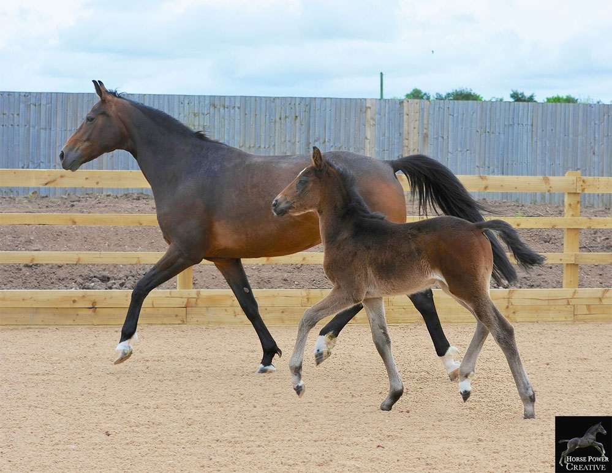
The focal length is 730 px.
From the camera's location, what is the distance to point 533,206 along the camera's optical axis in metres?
13.3

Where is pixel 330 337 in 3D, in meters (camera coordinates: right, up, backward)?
(0.18, -0.72, -5.26)

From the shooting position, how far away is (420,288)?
15.1 feet

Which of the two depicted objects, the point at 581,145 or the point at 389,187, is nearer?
the point at 389,187

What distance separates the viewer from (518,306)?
8125 millimetres

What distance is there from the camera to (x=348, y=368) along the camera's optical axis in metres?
6.10

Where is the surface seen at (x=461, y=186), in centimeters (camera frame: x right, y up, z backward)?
(130, 42, -612)

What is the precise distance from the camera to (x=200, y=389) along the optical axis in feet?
17.5

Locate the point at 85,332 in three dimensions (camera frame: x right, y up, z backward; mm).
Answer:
(-2275, -989, -7562)

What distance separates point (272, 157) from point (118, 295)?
103 inches

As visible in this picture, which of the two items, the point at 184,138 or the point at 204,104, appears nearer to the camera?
the point at 184,138

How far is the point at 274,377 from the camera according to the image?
5.82 metres

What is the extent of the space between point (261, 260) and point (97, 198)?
18.5ft

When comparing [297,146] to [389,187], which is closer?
[389,187]

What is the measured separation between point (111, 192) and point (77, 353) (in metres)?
7.35

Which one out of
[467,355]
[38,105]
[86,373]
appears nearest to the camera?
[467,355]

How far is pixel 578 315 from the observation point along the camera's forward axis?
8234 millimetres

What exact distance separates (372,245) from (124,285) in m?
5.50

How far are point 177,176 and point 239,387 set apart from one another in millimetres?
1946

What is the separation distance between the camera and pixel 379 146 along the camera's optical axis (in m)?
14.2

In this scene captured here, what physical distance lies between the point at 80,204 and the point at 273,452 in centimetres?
913

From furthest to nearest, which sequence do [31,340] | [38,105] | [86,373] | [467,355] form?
1. [38,105]
2. [31,340]
3. [86,373]
4. [467,355]

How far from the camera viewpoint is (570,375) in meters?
5.69
